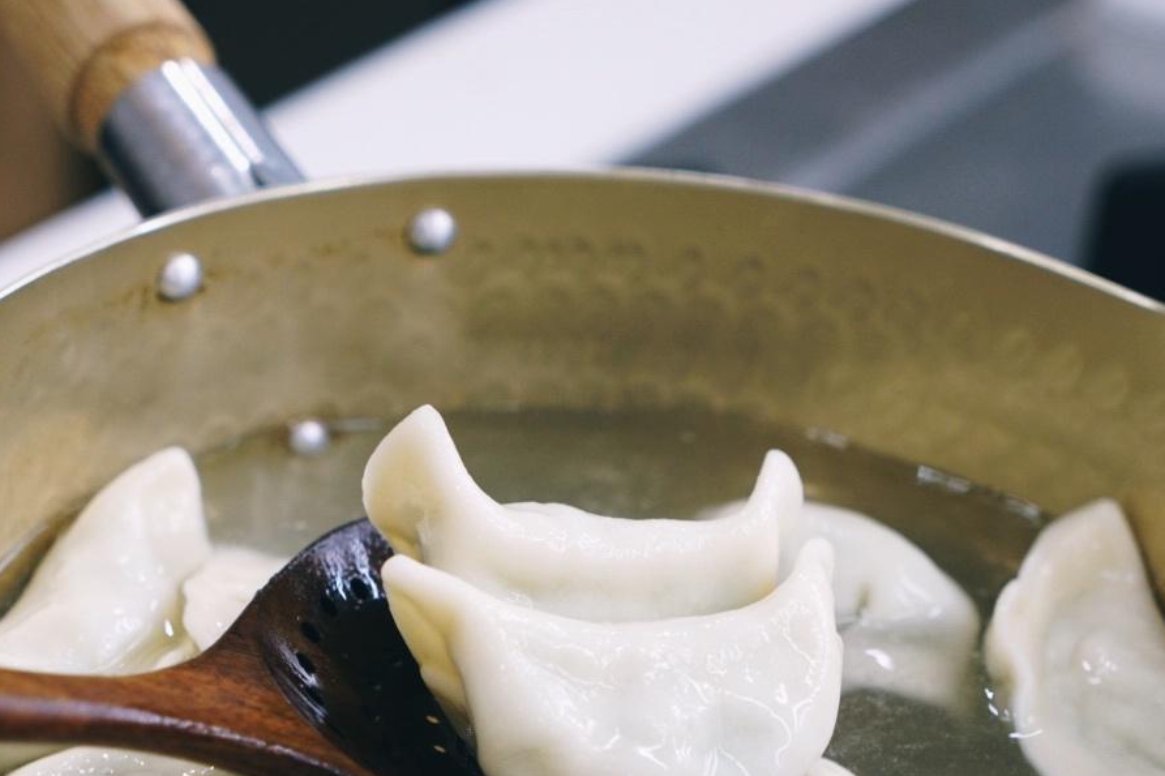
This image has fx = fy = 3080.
Tell me the distance from the camera to pixel (368,284).
about 19.3 inches
Tell me the distance from the camera to pixel (950,472).
about 19.6 inches
Tell me the distance from the camera to the dumpling on spoon at (630,702).
about 16.6 inches
Tell me the distance from the camera to the dark wooden spoon head.
about 16.7 inches
Tell me the distance from the camera to the metal ferrule on handle.
about 18.7 inches
